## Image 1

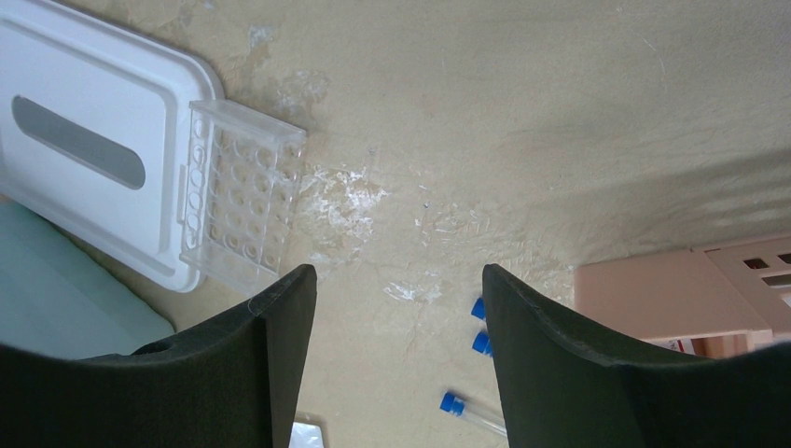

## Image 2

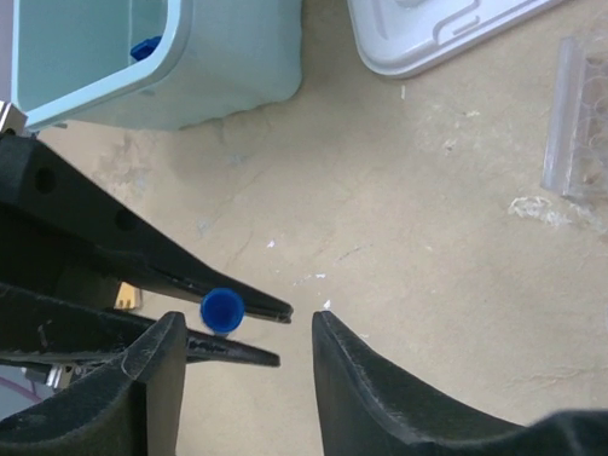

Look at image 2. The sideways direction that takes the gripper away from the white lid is left.
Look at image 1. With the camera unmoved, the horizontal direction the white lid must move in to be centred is right.
